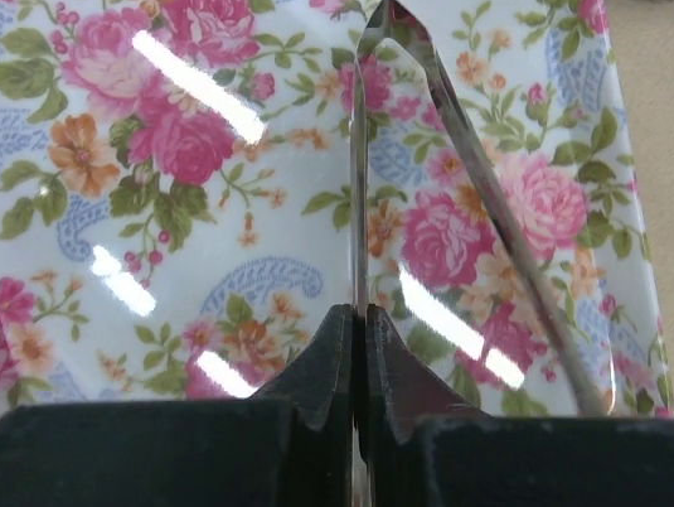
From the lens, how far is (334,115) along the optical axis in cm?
15.6

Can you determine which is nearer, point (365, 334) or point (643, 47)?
point (365, 334)

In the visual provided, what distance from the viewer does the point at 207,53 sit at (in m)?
0.155

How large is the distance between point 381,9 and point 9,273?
0.143 meters

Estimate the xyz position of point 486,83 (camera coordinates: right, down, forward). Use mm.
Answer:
(48, -54, 155)

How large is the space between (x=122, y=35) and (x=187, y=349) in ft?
0.327

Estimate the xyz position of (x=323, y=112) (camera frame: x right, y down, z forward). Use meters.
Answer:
(-0.004, -0.044, 0.156)

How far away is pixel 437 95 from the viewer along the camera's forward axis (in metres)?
0.155

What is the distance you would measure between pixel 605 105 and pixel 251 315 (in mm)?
127

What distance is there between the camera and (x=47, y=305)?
163 millimetres

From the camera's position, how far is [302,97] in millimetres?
156

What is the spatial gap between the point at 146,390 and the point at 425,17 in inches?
5.87

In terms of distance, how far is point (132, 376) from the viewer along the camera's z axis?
165mm

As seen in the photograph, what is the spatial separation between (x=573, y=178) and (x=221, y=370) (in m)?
0.131

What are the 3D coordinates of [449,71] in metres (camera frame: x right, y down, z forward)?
(0.035, -0.057, 0.154)

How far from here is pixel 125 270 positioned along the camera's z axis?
0.162 metres

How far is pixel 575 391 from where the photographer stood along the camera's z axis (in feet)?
0.530

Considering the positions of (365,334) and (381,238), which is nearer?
(365,334)

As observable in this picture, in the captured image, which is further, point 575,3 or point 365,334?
point 575,3

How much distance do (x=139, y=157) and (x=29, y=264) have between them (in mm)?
49

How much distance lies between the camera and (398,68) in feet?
0.506
